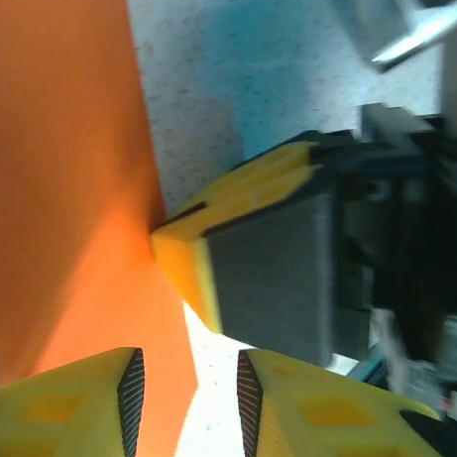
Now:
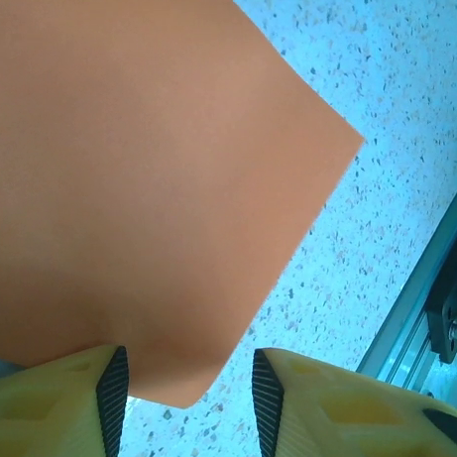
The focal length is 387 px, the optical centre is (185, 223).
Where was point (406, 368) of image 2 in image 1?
out of view
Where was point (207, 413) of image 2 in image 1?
out of view
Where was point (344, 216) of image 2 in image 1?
hidden
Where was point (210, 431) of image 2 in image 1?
out of view
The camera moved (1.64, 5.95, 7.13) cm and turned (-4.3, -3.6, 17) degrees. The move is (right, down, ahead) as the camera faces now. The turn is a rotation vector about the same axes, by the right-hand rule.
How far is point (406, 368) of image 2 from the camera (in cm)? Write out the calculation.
Same point in image 1: out of view, so can't triangulate
Depth: about 24.6 cm
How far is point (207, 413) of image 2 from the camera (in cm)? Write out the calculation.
Same point in image 1: out of view, so can't triangulate
Depth: about 12.2 cm
